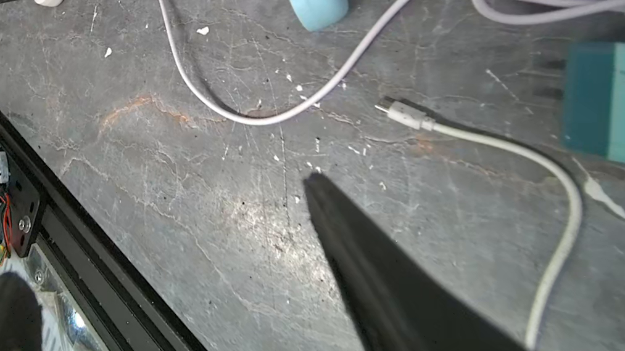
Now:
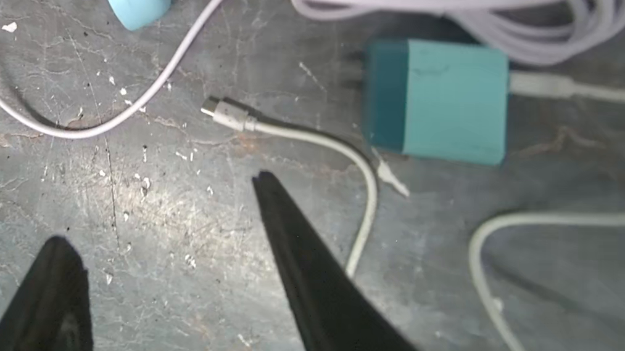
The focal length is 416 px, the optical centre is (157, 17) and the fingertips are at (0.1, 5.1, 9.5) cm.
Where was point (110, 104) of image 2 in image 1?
[286, 98]
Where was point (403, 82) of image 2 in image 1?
[608, 84]
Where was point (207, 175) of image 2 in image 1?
[380, 171]
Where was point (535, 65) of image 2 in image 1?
out of view
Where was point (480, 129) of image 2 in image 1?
out of view
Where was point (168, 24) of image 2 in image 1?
[345, 30]
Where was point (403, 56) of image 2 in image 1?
[608, 58]
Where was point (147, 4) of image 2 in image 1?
[326, 8]
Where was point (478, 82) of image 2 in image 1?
out of view
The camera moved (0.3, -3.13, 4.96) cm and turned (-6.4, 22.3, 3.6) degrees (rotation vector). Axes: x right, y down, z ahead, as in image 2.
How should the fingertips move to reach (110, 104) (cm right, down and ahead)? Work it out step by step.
In image 1: (286, 98)
Lens distortion: small
Without the rotation = (286, 98) rotated by (6.4, -22.3, -3.6) degrees = (123, 45)
Shift in y = 45 - 104 = -59 px
Pixels from centre = 45 - 17 = 28 px
Depth = (focal length * move down - pixels from centre * move ahead) / shift = (416 * (-3.13) - 28 * 4.96) / (-59) = (-1302.08 - 138.88) / (-59) = -1440.96 / (-59) = 24.4 cm
Right of the camera ~ -2.7 cm
Down from the camera ~ 4.8 cm
Offset = (right, down, depth) - fingertips = (-2.7, 4.8, 24.4) - (0.1, 5.1, 9.5) = (-2.8, -0.3, 14.9) cm
Between the fingers? no
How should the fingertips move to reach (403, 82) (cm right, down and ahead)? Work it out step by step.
In image 1: (608, 84)
Lens distortion: small
Without the rotation = (608, 84) rotated by (6.4, -22.3, -3.6) degrees = (350, 9)
Shift in y = 9 - 82 = -73 px
Pixels from centre = 9 - 17 = -8 px
Depth = (focal length * move down - pixels from centre * move ahead) / shift = (416 * (-3.13) - (-8) * 4.96) / (-73) = (-1302.08 - (-39.68)) / (-73) = -1262.4 / (-73) = 17.3 cm
Right of the camera ~ 10.3 cm
Down from the camera ~ 2.5 cm
Offset = (right, down, depth) - fingertips = (10.3, 2.5, 17.3) - (0.1, 5.1, 9.5) = (10.2, -2.6, 7.8) cm
Between the fingers? no
